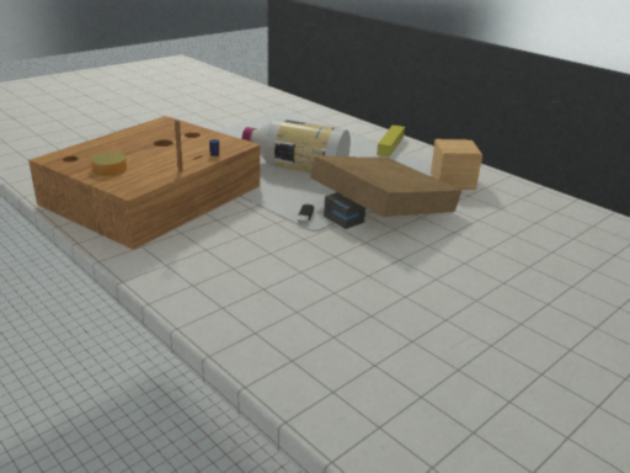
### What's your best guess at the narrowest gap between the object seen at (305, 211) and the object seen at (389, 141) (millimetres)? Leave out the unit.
217

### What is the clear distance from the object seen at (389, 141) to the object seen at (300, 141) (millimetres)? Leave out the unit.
72

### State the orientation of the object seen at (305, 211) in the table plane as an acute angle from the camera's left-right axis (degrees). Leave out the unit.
80

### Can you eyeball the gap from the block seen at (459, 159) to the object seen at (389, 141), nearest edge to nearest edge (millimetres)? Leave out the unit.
79

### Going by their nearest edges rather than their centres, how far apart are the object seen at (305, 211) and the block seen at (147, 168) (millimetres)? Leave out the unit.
86

